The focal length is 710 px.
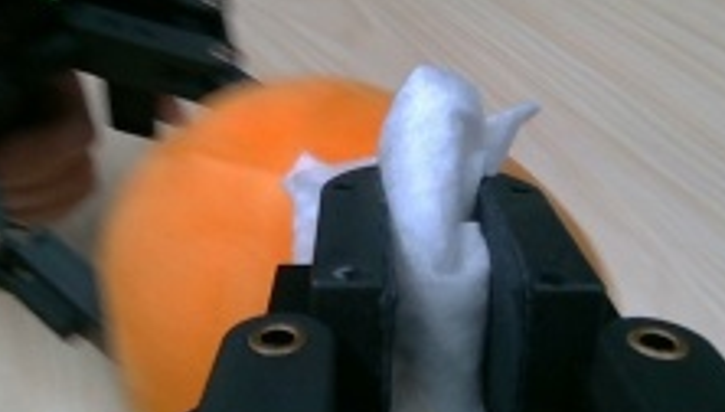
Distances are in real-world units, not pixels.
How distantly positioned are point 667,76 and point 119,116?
23.2 cm

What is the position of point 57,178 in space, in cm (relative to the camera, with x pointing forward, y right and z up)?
(23.2, -10.1, 0.9)

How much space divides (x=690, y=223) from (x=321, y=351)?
0.750 feet

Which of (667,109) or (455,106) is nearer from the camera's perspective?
(455,106)

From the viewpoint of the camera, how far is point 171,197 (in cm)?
12.2

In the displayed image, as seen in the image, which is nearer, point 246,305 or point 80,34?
point 246,305

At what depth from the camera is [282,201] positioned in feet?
0.38

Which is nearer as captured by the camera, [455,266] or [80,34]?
[455,266]

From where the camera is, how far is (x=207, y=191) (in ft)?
0.39

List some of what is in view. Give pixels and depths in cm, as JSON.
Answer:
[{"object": "tissue", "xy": [439, 223], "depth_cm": 9.0}]

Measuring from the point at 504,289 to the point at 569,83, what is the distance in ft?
0.85

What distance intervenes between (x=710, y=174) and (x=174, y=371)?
233 millimetres

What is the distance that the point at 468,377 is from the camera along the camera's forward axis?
88mm

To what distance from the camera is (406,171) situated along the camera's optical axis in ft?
0.31

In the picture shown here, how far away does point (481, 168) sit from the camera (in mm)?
103

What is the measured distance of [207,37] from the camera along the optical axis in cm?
21.4

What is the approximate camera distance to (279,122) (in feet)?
0.44

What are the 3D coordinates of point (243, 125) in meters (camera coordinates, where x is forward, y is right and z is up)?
(0.133, -0.022, 0.015)
